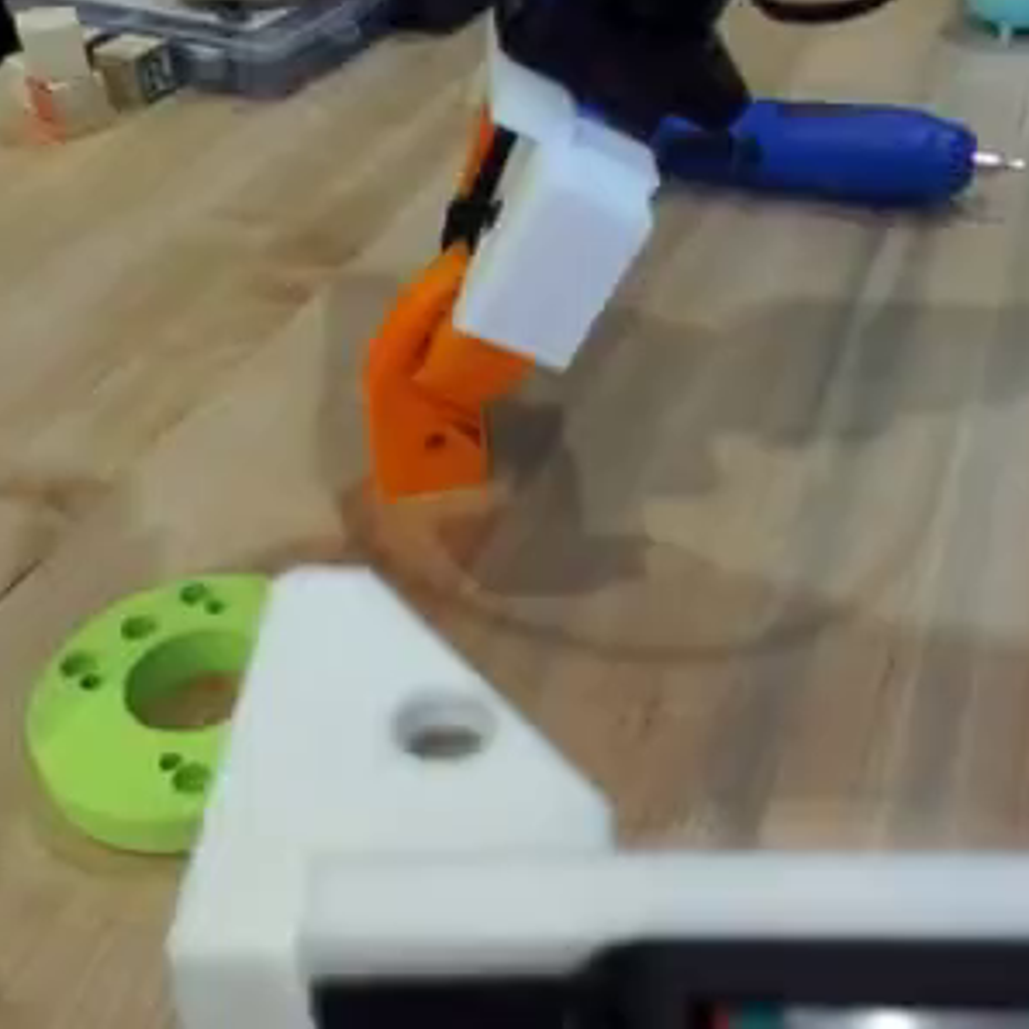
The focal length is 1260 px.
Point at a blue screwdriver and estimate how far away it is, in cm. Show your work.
Pixel: (882, 160)
Edge pixels: (835, 202), (843, 106)
Size in the image = √((843 - 835)² + (202 - 106)²) = 96 px
Physical size ≈ 4.5 cm
Depth = focal length × physical size / size in the image = 1260 × 4.5 / 96 = 59.1 cm
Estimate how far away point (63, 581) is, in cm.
40.8
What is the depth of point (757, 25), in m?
0.818
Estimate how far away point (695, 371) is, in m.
0.506
